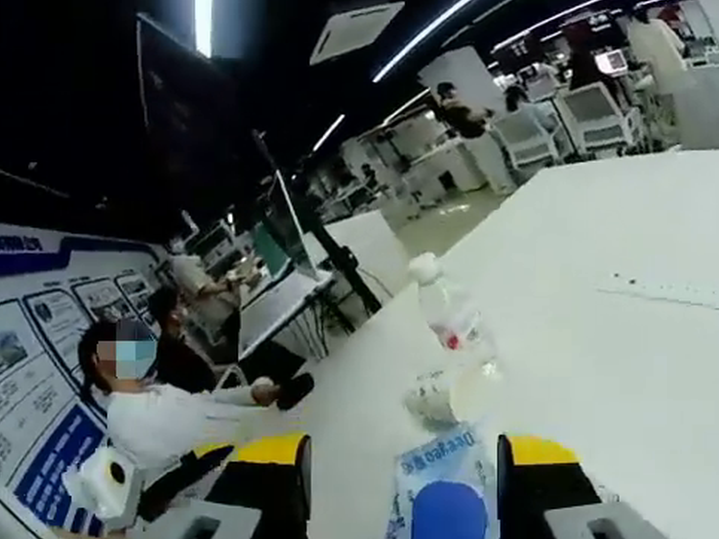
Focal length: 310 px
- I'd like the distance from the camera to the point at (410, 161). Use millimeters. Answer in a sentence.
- From the lens, the point at (410, 161) is about 5339 millimeters away.
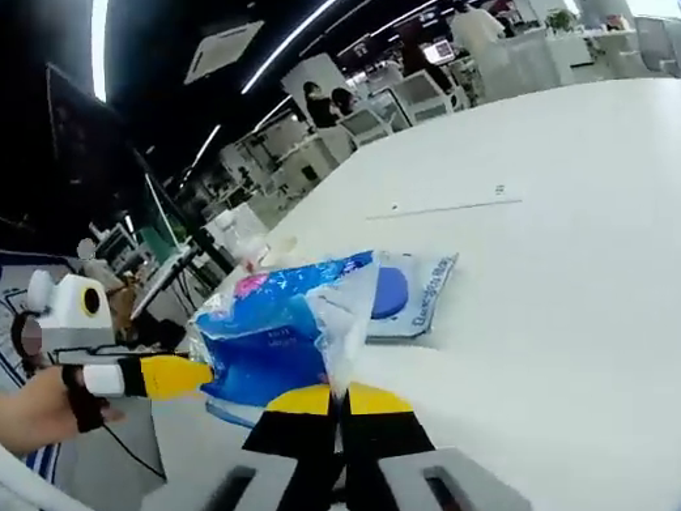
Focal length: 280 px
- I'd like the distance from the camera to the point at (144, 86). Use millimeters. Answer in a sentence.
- From the lens, the point at (144, 86) is about 2311 millimeters away.
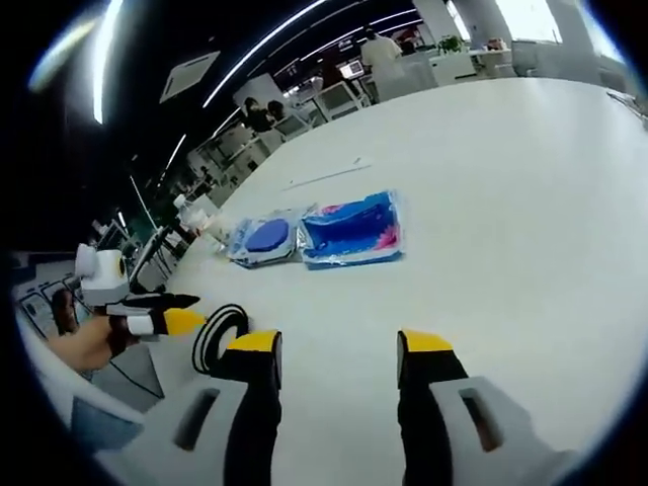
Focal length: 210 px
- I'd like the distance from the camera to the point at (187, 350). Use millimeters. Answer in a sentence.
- From the lens, the point at (187, 350) is about 281 millimeters away.
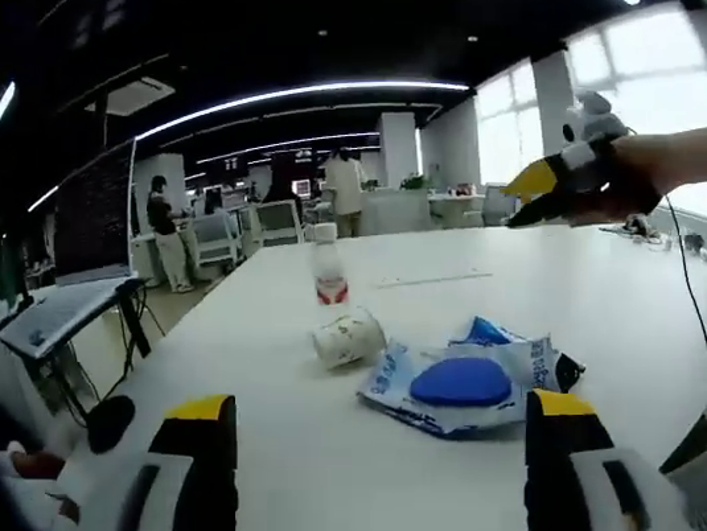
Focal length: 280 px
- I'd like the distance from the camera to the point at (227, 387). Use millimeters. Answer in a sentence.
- From the lens, the point at (227, 387) is about 325 millimeters away.
